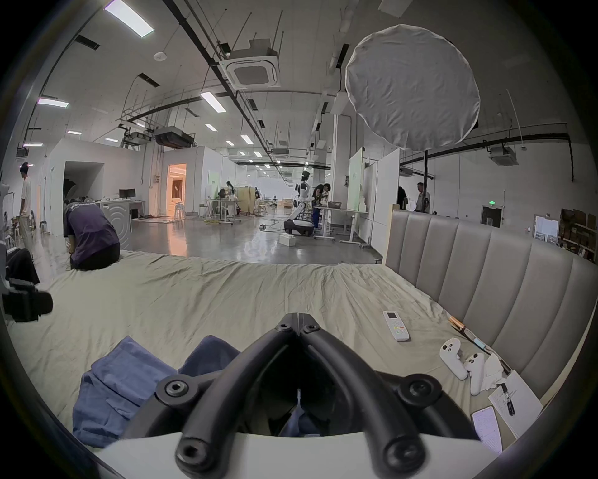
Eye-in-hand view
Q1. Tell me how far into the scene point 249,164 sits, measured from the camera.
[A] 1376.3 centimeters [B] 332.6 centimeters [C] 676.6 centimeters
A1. C

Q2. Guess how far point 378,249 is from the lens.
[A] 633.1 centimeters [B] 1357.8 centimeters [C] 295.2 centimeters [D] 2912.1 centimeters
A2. C

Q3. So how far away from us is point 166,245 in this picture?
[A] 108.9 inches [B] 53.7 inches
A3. A

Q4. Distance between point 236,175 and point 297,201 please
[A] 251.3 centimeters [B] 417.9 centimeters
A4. B

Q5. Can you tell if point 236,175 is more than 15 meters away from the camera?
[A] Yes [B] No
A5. B

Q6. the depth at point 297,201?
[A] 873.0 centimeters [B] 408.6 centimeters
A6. B

